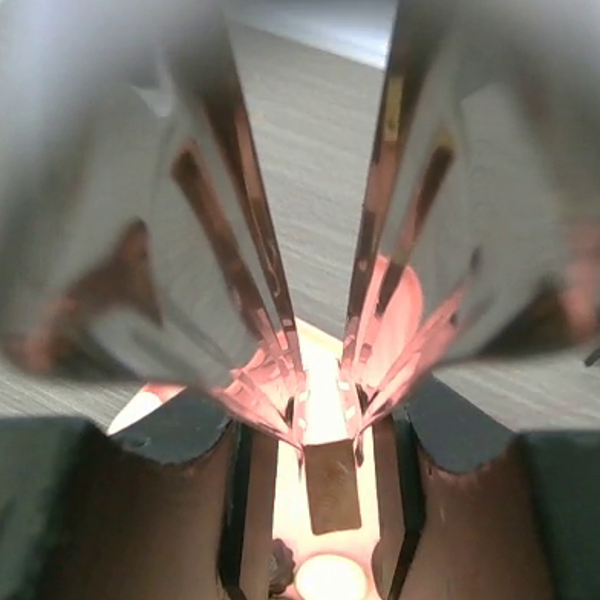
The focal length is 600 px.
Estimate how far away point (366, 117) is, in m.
0.504
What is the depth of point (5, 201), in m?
0.451
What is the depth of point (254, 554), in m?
0.095
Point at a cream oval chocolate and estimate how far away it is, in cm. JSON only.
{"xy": [334, 583], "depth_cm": 30.8}
